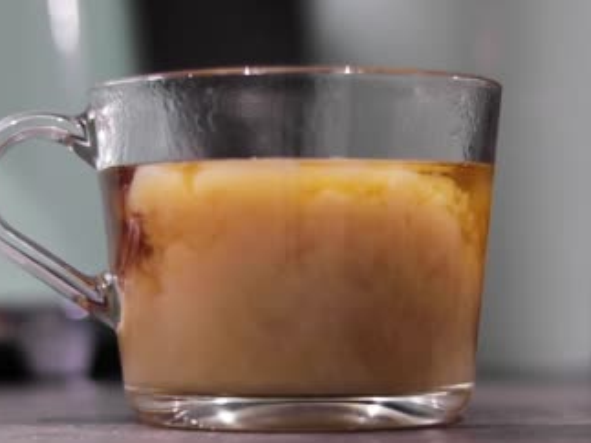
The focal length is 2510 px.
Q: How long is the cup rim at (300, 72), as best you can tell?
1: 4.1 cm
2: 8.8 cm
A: 2
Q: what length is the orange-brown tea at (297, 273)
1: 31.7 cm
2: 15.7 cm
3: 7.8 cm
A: 3
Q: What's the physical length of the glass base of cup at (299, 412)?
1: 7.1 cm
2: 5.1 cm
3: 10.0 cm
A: 1
